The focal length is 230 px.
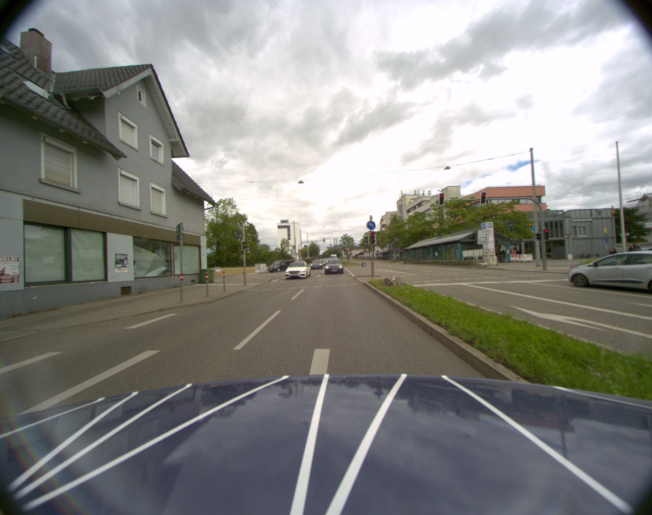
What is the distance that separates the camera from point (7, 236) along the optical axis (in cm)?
684

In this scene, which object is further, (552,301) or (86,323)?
(552,301)

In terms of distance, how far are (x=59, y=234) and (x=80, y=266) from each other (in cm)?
132

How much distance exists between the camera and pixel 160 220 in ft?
42.5

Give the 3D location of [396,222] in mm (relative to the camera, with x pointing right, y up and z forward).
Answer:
(20574, 11003, 67722)

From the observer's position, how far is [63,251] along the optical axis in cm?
842

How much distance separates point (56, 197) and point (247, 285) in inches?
384

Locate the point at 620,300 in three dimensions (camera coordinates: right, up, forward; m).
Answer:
(9.68, -1.33, 7.56)

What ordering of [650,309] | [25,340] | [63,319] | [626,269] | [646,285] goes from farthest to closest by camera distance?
[626,269] → [646,285] → [63,319] → [650,309] → [25,340]

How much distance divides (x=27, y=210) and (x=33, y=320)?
348 cm

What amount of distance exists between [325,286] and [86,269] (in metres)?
10.6

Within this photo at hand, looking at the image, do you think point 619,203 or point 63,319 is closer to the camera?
point 63,319

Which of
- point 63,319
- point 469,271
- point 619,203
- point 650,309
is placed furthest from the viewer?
point 469,271

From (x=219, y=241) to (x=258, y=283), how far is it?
41.4 metres

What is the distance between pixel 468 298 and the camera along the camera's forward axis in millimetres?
8538

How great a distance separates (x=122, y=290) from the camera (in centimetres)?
1049

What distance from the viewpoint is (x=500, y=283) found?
41.0ft

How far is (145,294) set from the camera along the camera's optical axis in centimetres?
1167

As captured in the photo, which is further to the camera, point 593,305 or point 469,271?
point 469,271

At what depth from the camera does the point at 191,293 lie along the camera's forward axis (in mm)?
12261

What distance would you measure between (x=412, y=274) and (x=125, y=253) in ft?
63.7

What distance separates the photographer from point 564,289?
33.0ft

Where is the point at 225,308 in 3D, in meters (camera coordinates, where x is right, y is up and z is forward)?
(-3.86, -1.82, 8.68)
